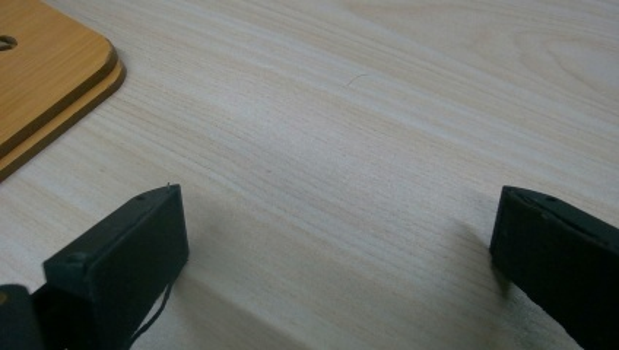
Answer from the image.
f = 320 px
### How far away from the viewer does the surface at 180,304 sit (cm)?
9.2 cm.

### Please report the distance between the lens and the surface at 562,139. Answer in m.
Close to 0.118 m.

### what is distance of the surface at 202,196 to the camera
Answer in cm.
Depth: 10.7 cm.

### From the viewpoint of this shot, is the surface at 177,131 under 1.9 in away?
no

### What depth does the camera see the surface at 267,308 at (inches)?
3.6 in from the camera.

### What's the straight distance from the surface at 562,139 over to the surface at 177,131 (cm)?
I'd say 14.4 cm.

